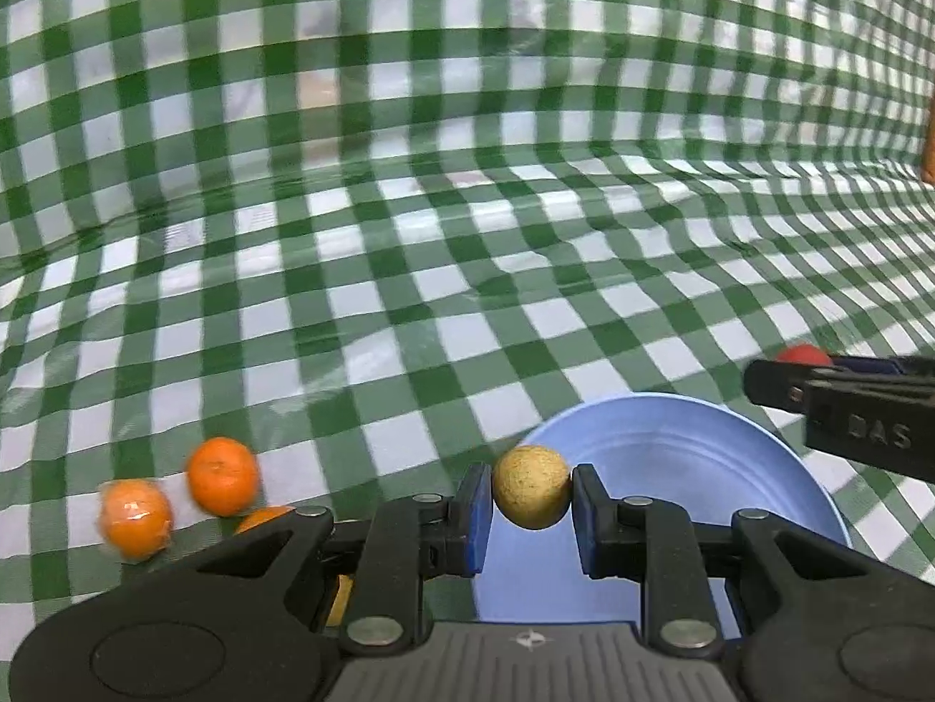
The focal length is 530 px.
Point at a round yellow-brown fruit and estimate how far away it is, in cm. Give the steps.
Location: (531, 478)
Opposite edges: (531, 445), (531, 529)
Apparent span = 529 - 445 = 84 px
Real span: about 2.3 cm
Depth = focal length * real span / apparent span = 530 * 2.3 / 84 = 14.5 cm
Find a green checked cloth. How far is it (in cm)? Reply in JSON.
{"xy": [352, 174], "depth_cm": 43.0}
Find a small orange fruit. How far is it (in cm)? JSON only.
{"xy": [220, 468], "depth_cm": 21.9}
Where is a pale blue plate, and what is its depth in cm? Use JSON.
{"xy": [698, 455], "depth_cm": 29.3}
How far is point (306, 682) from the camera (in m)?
0.05
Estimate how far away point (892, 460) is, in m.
0.11
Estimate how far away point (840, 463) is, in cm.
31.6
